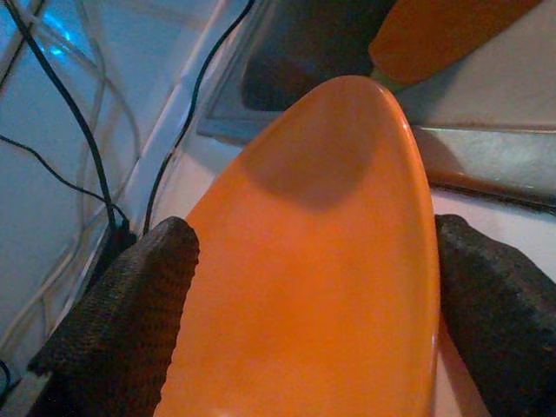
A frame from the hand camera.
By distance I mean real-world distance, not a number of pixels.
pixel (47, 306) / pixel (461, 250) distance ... 20.8 inches
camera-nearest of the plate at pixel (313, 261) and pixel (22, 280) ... the plate at pixel (313, 261)
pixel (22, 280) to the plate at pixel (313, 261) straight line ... 17.9 inches
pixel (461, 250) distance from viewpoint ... 3.0 inches
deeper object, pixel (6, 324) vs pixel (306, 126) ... pixel (6, 324)
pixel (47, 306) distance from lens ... 18.0 inches
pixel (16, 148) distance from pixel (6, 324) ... 9.0 inches
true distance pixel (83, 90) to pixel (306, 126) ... 13.9 inches
